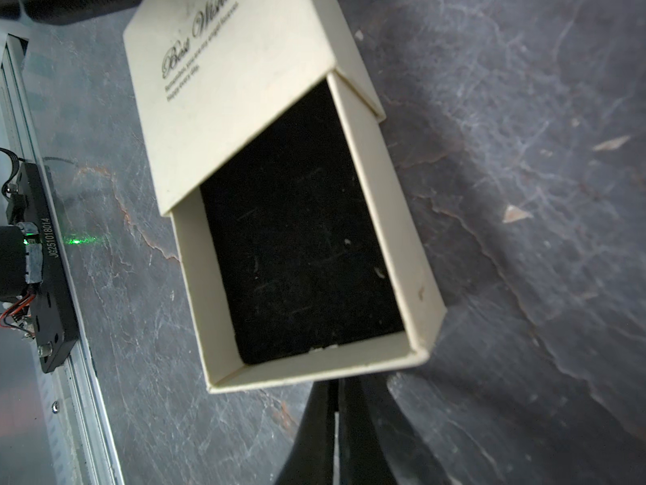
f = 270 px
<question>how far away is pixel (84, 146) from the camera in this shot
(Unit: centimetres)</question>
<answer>23.1 cm</answer>
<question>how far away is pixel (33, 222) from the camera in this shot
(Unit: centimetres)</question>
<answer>27.3 cm</answer>
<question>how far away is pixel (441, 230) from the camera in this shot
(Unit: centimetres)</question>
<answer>8.2 cm</answer>
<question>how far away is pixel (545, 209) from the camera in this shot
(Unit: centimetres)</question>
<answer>6.9 cm</answer>
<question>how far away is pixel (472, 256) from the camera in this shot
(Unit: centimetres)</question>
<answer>7.8 cm</answer>
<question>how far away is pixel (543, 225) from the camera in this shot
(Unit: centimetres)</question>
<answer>6.9 cm</answer>
